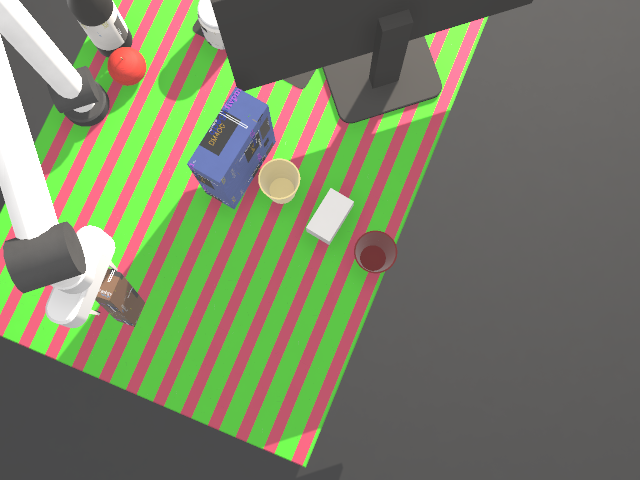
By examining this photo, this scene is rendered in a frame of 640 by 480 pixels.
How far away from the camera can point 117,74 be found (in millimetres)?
1543

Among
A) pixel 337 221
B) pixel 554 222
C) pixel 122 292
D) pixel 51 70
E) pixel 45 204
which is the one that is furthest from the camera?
pixel 554 222

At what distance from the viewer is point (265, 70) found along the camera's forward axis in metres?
1.39

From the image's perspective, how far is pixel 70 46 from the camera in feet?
8.00

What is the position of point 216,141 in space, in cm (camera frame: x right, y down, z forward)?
(-17.8, -17.0, 134.9)

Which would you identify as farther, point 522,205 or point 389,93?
point 522,205

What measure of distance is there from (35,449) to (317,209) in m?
1.27

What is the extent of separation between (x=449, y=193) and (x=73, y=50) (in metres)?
1.24

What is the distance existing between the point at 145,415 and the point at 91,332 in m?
0.81

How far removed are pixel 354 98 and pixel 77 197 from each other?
0.59 meters

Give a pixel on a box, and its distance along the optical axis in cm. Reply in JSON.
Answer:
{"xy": [120, 298], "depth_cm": 126.3}

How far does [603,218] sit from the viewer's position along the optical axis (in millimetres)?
2342

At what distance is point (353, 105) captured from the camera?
1.58m

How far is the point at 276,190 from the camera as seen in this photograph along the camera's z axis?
1.56 meters

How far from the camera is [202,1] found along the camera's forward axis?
151.6cm

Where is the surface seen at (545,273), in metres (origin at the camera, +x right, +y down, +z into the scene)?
(0.666, 0.099, 2.315)

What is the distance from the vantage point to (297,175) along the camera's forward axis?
1483 millimetres

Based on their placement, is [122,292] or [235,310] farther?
[235,310]

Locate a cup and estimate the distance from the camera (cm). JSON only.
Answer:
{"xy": [375, 252], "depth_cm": 153.8}
